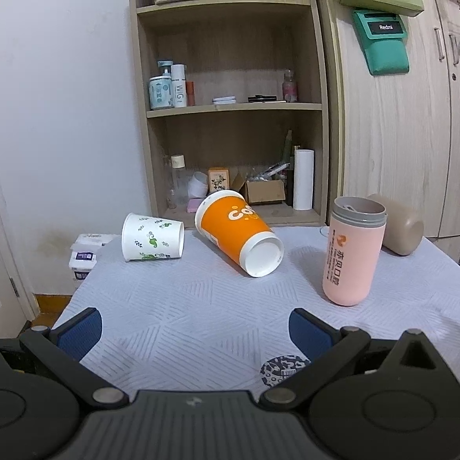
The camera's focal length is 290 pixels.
**Question:** How wide does the orange cup at (224, 218) measure?
**Answer:** 3 inches.

**Question:** Find which of the orange cup at (224, 218) and the paper roll at (305, 158) lies farther from the camera.
**Answer:** The paper roll.

**Question:** Please compute the straight-line distance between the pink cup at (357, 220) and the orange cup at (224, 218).
**Answer:** 8 inches.

**Question:** What's the distance from my viewpoint to the pink cup at (357, 220)?
**Answer:** 10 inches.

